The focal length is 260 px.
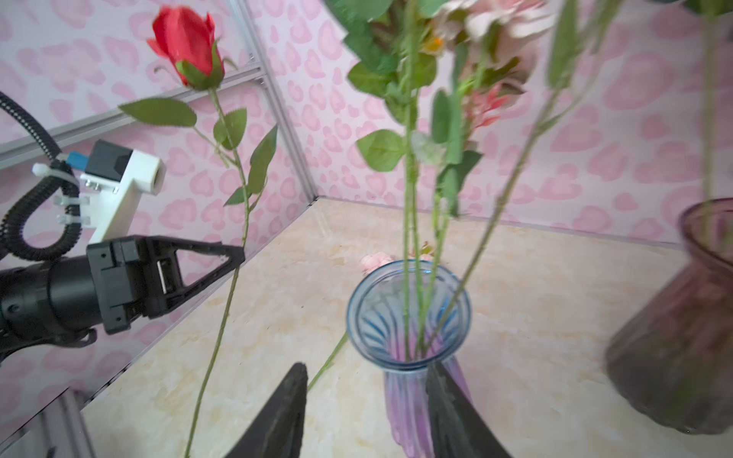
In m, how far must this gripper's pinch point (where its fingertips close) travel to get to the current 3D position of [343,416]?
0.330

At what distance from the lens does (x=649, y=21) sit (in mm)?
338

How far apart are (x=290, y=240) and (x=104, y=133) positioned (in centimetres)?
43.7

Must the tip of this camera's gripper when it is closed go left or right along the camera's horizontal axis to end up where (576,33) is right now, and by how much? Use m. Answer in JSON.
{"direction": "right", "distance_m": 0.103}

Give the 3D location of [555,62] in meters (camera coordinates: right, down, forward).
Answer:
(0.096, -0.080, 0.129)

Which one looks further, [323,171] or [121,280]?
[323,171]

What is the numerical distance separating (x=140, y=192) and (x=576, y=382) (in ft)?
1.732

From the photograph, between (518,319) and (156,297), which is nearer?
(156,297)

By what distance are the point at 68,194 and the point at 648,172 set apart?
73.7 centimetres

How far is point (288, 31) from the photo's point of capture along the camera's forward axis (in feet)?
2.097

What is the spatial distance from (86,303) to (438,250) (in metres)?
0.279

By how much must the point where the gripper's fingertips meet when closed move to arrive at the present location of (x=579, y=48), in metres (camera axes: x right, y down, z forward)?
(0.107, -0.134, 0.031)

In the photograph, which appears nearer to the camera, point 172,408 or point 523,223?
point 172,408

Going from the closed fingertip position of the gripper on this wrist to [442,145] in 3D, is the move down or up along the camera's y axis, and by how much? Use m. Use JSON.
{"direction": "up", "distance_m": 0.108}

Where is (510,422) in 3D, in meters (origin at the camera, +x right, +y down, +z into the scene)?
(0.178, 0.218, 0.309)

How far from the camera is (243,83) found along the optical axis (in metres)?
0.707

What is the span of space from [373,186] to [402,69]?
22.20 inches

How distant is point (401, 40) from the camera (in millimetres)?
207

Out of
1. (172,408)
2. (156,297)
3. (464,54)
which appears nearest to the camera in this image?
(464,54)

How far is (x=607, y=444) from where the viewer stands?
0.275 meters

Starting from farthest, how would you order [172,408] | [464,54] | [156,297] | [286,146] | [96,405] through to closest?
[286,146], [96,405], [172,408], [156,297], [464,54]

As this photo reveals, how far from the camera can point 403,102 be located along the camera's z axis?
211 mm

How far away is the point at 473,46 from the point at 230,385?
0.546 m

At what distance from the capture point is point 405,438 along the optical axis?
0.889 feet

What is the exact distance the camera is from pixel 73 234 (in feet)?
0.683

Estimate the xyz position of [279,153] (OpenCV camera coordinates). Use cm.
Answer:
(-27.6, -23.5, 83.6)

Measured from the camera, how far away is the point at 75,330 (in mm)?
201
